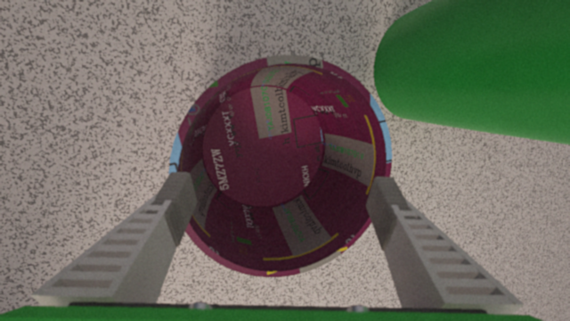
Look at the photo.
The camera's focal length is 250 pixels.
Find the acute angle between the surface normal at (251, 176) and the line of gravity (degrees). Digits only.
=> 0
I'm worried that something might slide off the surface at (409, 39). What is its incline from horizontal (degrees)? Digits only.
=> 88
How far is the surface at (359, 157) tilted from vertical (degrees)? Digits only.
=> 3
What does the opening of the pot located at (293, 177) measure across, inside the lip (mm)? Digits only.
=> 130
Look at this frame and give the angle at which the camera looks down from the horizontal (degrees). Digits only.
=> 69
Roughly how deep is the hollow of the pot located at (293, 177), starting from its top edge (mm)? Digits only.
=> 85
